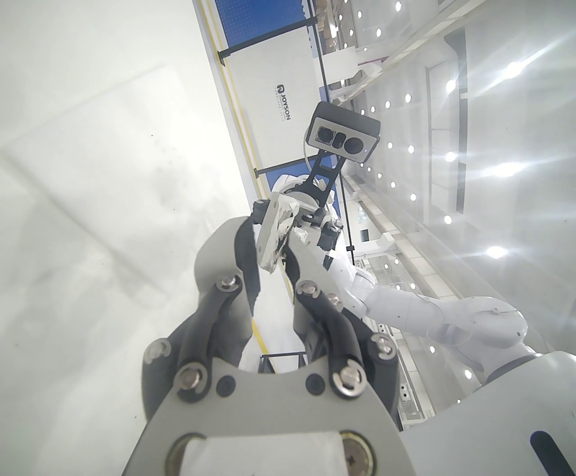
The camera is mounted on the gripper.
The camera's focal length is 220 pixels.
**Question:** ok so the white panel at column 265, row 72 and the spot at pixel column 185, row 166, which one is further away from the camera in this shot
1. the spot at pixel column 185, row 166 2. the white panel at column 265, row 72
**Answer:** 2

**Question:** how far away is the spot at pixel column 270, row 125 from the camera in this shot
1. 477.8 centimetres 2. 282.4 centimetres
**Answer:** 2

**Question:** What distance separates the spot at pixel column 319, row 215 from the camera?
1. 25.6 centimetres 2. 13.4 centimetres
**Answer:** 1

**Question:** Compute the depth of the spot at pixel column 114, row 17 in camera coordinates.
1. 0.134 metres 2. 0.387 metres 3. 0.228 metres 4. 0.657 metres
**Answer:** 3

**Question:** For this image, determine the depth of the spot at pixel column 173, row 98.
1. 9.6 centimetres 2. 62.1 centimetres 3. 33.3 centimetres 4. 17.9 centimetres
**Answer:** 3

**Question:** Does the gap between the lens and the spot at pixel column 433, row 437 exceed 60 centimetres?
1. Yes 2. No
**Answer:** 2

